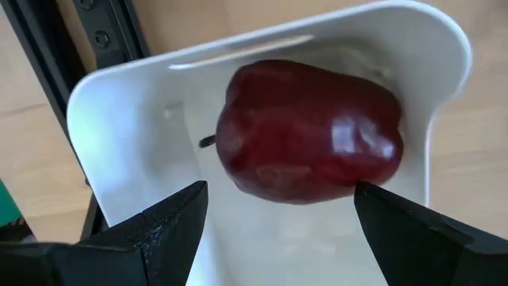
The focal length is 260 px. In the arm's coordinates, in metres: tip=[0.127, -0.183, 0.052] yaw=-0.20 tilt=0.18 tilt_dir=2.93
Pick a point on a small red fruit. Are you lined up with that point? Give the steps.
Small red fruit: at (309, 130)
Going straight down, the gripper lands at: (280, 190)
Error right in the image ≈ 0.010 m
Error up in the image ≈ 0.028 m
Image right, in the arm's axes = (cos(yaw), sin(yaw)) = (cos(-0.20), sin(-0.20)) = (0.980, -0.199)
Image up, in the arm's axes = (-sin(yaw), cos(yaw)) = (0.199, 0.980)
Move = error right * image right + error up * image up = 0.010 * (0.980, -0.199) + 0.028 * (0.199, 0.980) = (0.015, 0.025) m
New position = tip + move = (0.127, -0.183) + (0.015, 0.025) = (0.142, -0.158) m
Distance to move = sqrt(0.015^2 + 0.025^2) = 0.029 m
Lined up (within 0.02 m)? 0.029 >= 0.02, so no
